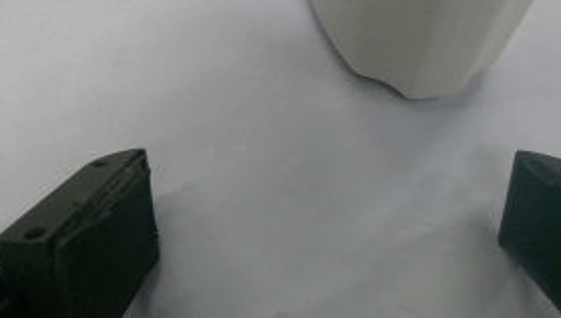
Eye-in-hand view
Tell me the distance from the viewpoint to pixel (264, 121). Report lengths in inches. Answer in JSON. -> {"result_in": 4.6}
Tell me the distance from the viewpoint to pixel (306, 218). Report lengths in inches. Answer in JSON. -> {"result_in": 4.1}
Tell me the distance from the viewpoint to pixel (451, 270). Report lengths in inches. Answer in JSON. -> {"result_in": 3.9}
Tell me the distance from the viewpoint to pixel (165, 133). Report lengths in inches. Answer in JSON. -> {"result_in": 4.6}
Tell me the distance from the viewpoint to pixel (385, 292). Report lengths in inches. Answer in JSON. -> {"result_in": 3.8}
